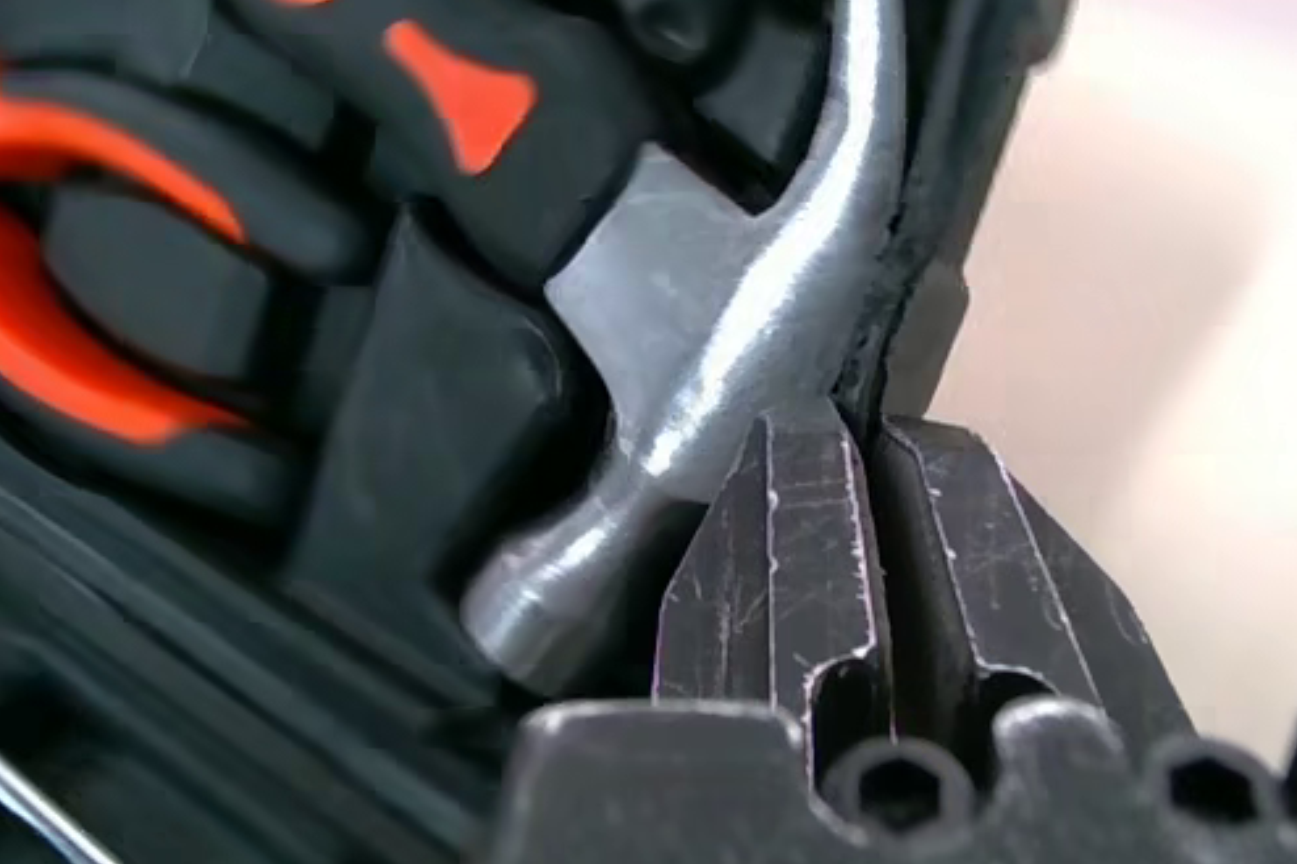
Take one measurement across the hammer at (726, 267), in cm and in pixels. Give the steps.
Real size ≈ 2.4 cm
Endpoints: (617, 199), (849, 343)
Apparent size = √((849 − 617)² + (343 − 199)²) = 273 px
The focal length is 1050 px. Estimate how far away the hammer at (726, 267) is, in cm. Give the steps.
Distance from the camera = focal length × real size / apparent size = 1050 × 2.4 / 273 = 9.2 cm
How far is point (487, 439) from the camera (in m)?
0.094
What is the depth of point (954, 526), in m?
0.067
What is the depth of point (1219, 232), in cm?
20.1
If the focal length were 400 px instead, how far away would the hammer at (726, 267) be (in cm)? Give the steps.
Distance from the camera = focal length × real size / apparent size = 400 × 2.4 / 273 = 3.5 cm
